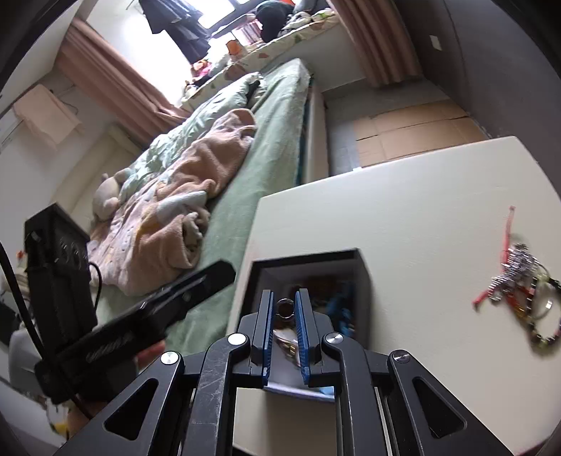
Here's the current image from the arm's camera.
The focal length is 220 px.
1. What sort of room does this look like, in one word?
Bedroom
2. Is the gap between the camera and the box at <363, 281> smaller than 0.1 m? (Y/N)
N
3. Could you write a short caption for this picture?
A black robotic gripper holds a small ring-like item above an open container, with jewellery lying nearby.
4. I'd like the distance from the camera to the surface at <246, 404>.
roughly 0.175 m
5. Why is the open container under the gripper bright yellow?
The open container isn't yellow; it's grey.
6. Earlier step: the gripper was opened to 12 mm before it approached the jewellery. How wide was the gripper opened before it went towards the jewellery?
It was opened to 12 mm.
